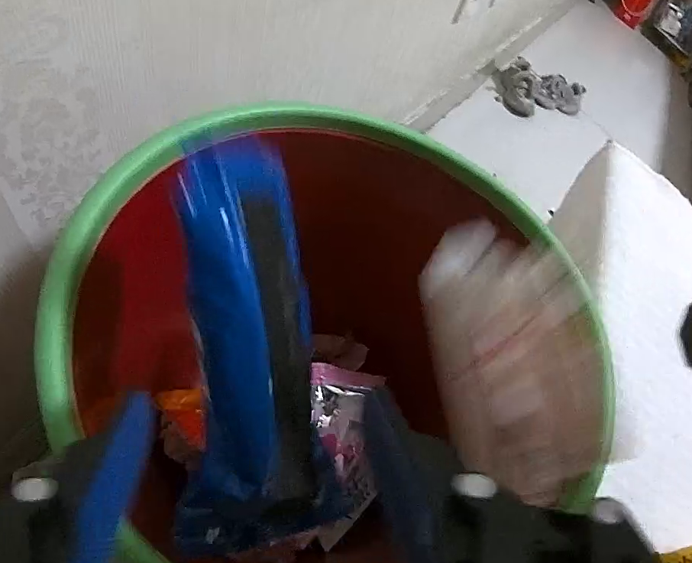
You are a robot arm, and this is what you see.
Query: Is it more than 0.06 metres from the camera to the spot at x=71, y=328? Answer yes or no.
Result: Yes.
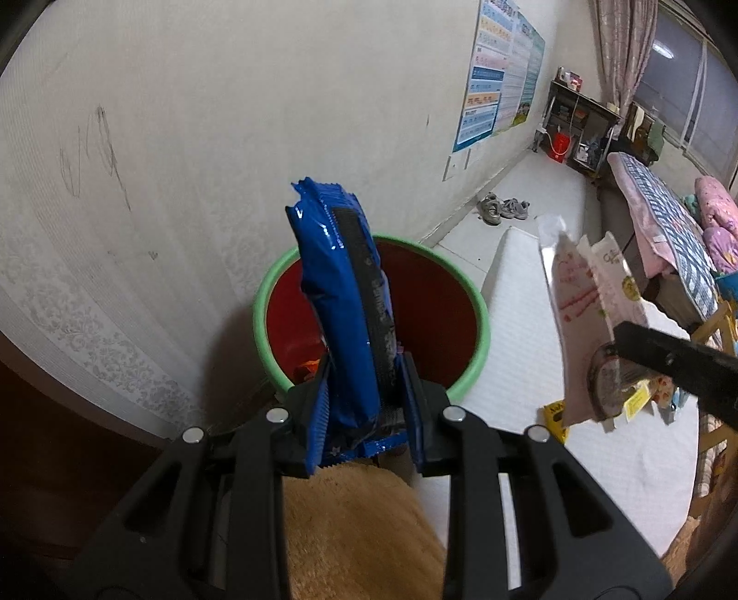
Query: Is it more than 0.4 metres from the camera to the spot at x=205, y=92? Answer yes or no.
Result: No.
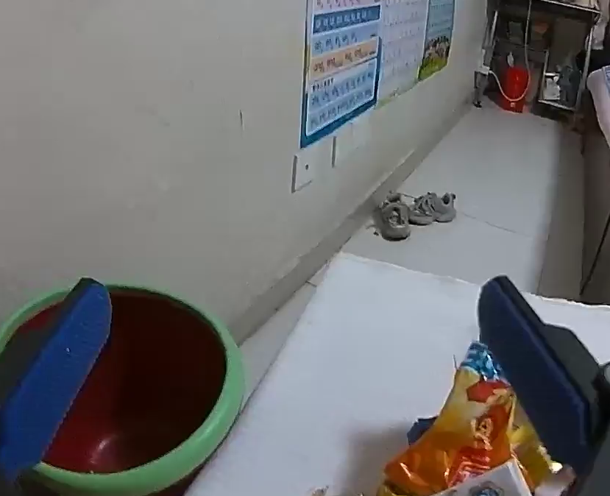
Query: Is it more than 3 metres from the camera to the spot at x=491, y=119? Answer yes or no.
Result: No.
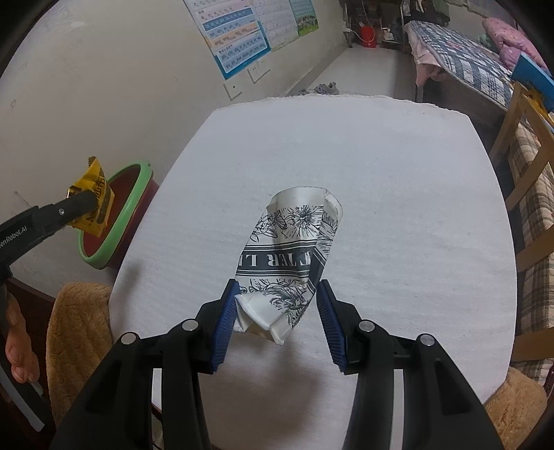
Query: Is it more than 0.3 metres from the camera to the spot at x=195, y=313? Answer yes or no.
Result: No.
